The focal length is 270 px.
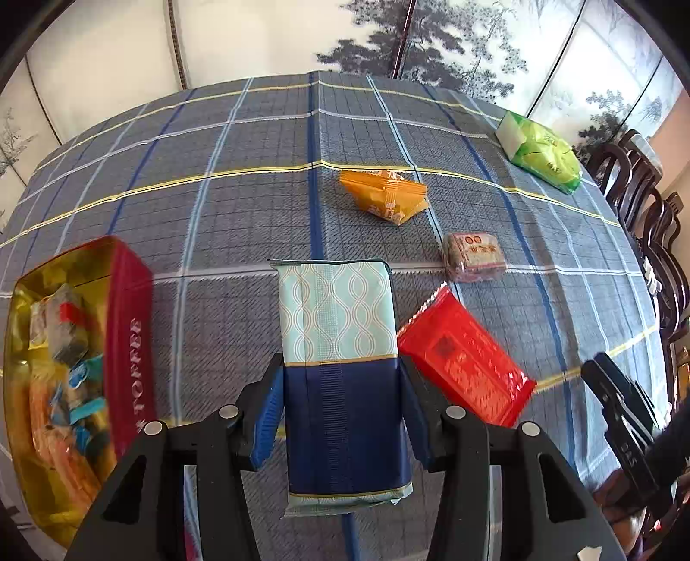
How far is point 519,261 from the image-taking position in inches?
8.19

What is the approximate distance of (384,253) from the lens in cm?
19.2

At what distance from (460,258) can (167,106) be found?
470mm

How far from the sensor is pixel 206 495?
4.2 cm

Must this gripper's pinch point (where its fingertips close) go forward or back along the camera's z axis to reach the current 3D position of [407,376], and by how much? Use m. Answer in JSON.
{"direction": "back", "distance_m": 0.034}

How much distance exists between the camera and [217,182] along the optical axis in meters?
0.207

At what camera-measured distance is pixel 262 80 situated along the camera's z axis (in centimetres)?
31.0

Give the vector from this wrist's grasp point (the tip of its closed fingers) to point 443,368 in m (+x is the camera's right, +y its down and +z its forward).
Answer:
(0.062, 0.011, 0.019)

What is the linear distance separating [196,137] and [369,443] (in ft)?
1.097

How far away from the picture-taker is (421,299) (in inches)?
7.12

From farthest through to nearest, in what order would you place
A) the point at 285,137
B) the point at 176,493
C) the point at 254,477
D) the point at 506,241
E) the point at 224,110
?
1. the point at 224,110
2. the point at 285,137
3. the point at 506,241
4. the point at 254,477
5. the point at 176,493

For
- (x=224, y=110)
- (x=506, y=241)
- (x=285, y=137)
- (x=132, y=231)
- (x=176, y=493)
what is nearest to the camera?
(x=176, y=493)

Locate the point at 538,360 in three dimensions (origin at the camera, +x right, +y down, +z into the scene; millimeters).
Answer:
(160, 54, 170)

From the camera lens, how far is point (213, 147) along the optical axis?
0.229 metres

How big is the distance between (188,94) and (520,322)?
1.799ft

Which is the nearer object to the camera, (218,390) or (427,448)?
(427,448)

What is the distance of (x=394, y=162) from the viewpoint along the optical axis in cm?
23.7

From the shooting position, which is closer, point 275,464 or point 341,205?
point 275,464

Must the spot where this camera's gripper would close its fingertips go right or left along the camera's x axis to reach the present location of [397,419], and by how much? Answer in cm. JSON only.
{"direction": "right", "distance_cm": 2.2}

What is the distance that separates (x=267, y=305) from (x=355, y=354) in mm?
83

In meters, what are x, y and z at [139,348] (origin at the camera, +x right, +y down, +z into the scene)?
(-0.129, 0.034, 0.129)

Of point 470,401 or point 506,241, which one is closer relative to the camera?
point 470,401

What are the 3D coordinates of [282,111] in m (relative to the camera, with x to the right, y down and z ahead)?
(-0.075, -0.223, 0.265)

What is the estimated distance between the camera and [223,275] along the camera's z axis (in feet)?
0.566

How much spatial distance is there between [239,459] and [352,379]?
5.5cm

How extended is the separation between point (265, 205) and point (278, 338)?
109mm

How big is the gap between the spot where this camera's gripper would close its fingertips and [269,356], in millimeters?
51
